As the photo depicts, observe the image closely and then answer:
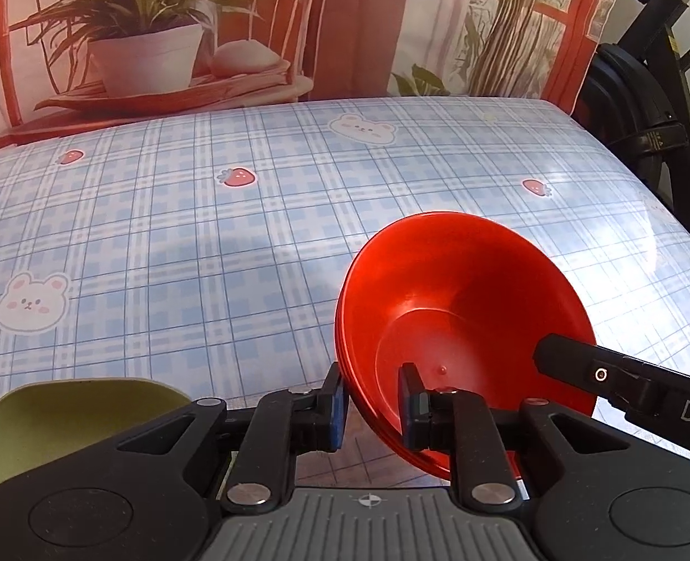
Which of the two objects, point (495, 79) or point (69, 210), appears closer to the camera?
point (69, 210)

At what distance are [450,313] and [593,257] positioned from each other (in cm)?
19.9

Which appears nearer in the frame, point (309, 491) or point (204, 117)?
point (309, 491)

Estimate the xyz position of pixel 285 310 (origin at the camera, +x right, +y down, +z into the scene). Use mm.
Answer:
(-36, 18, 253)

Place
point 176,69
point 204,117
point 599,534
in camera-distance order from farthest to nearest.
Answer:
point 176,69
point 204,117
point 599,534

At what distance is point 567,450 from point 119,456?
0.09 meters

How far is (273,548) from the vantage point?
0.05m

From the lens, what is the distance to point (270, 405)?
9.4 centimetres

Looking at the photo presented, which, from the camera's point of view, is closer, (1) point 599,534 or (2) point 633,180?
(1) point 599,534

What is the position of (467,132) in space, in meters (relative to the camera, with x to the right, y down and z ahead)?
(0.129, -0.157, 0.408)

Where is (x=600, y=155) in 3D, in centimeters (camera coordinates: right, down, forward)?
(31.7, -15.6, 43.0)

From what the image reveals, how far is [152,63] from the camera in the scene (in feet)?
1.35

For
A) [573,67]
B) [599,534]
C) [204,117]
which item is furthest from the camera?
[573,67]

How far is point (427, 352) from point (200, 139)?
29.0cm

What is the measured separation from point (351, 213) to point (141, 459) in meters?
0.26

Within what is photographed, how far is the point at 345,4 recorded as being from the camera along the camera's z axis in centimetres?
44.0

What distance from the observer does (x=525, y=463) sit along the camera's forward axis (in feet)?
0.27

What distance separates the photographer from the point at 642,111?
0.59m

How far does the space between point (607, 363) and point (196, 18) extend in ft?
1.66

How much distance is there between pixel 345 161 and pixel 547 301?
0.22 metres

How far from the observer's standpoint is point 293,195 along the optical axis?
317mm

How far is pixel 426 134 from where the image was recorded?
0.39 meters

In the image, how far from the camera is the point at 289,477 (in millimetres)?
68
